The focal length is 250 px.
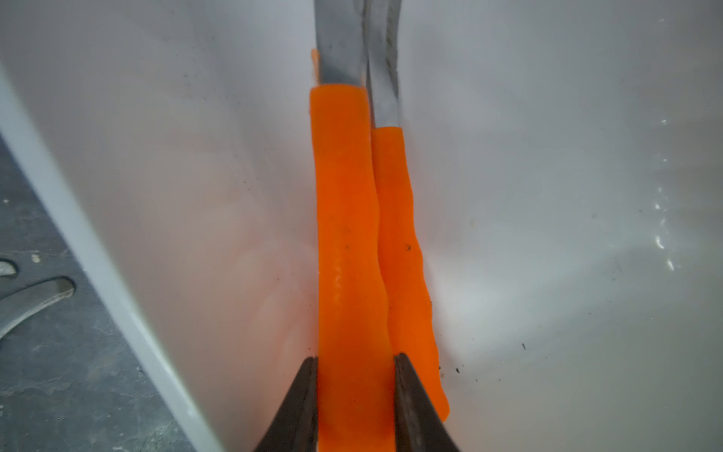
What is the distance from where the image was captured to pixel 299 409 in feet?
0.224

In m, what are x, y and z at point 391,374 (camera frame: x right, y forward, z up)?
(0.012, 0.080, -0.044)

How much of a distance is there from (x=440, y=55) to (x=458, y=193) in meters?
0.063

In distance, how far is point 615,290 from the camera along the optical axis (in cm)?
15.4

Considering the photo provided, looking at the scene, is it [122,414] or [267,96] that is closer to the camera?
[267,96]

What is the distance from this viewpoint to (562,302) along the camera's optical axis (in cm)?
15.5

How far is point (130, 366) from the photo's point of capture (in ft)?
0.458

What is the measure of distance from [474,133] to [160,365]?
0.151 m

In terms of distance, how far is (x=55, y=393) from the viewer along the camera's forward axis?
13.8cm

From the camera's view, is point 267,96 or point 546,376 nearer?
point 267,96

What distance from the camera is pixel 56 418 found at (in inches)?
5.55

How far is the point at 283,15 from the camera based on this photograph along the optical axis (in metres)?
0.109

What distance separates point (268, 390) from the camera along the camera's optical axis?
0.335 ft

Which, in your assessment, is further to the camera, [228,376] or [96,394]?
[96,394]

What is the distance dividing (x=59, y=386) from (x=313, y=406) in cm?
16.4

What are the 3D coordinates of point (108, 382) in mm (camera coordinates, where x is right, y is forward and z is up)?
(-137, 140, -81)

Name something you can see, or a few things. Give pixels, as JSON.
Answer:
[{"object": "orange sickle", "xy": [345, 195]}]
